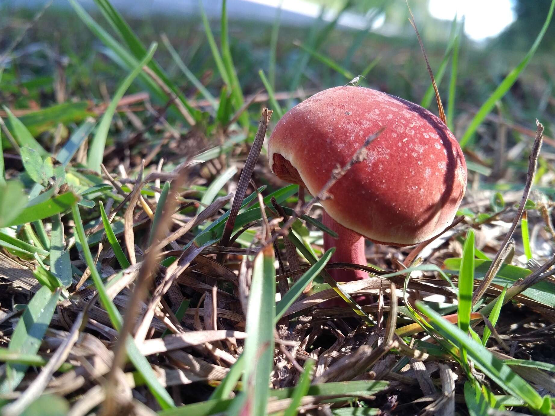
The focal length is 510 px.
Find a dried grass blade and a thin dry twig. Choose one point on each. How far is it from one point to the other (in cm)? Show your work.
Dried grass blade: at (245, 176), depth ≈ 11.7 cm
Thin dry twig: at (516, 217), depth ≈ 10.9 cm
Gap in the image plane ≈ 5.9 cm
Depth gap = 11.7 - 10.9 = 0.8 cm
Straight-line distance = √(gap in the image plane² + depth gap²) = √(5.9² + 0.8²) = 6.0 cm
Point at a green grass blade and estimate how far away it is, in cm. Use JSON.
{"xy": [118, 321], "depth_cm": 9.0}
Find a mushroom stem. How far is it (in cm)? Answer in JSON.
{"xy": [344, 250], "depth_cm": 12.4}
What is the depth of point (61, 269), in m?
0.111
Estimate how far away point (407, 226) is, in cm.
10.3
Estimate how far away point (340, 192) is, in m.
0.100
